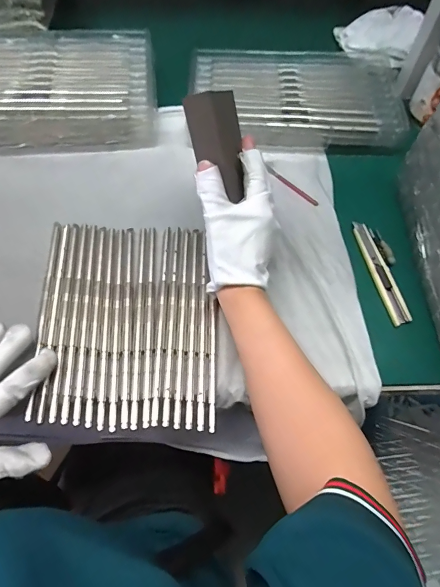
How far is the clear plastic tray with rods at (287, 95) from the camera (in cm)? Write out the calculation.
Opposite edges: (190, 92), (400, 98)
Actual span across the line of sight ≈ 29.0 cm
Span in the image = sqrt((400 - 190)^2 + (98 - 92)^2) = 210 px
Focal length ≈ 390 px
Distance from the camera = focal length * actual span / span in the image = 390 * 29.0 / 210 = 53.9 cm
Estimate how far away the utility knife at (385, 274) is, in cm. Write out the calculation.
Opposite edges: (356, 222), (403, 324)
Actual span across the line of sight ≈ 12.1 cm
Span in the image = sqrt((403 - 356)^2 + (324 - 222)^2) = 112 px
Distance from the camera = focal length * actual span / span in the image = 390 * 12.1 / 112 = 42.1 cm
